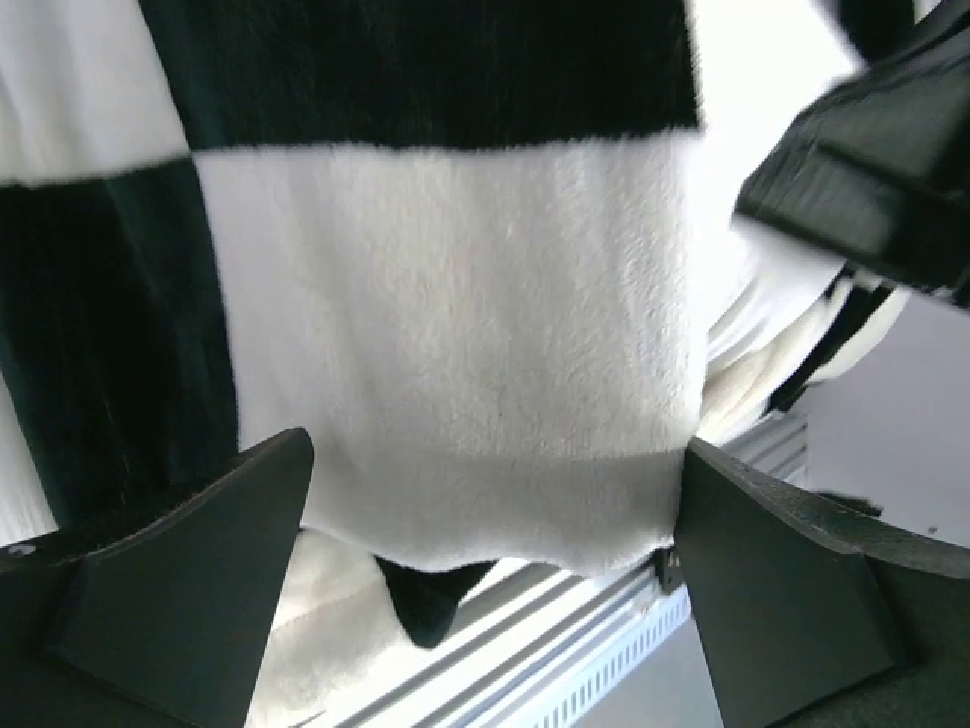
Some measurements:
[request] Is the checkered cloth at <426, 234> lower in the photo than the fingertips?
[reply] No.
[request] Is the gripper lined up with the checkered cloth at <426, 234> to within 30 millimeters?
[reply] No.
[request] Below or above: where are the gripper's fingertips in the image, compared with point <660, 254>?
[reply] Below.
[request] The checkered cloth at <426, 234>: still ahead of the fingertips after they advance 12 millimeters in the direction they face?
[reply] Yes.
